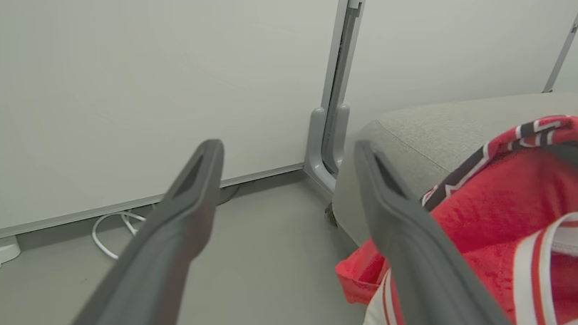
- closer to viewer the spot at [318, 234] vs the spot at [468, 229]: the spot at [468, 229]
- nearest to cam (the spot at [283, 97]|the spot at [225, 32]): the spot at [225, 32]
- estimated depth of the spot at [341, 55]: 817mm
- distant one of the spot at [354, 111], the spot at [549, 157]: the spot at [354, 111]
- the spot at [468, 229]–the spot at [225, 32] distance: 588mm
